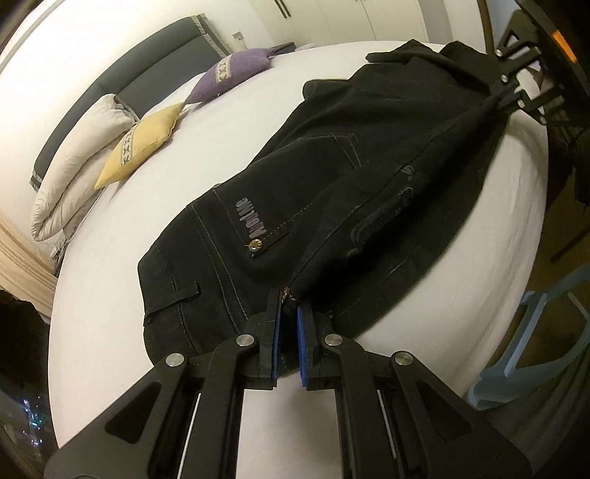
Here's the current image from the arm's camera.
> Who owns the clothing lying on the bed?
Can't tell from the photo
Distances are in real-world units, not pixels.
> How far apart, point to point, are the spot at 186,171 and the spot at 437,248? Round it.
49 centimetres.
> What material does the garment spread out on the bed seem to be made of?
Denim or a similar sturdy fabric
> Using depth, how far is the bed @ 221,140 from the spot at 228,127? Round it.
6 centimetres.
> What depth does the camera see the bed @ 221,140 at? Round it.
47 centimetres.
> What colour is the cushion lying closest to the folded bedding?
That cushion is yellow.
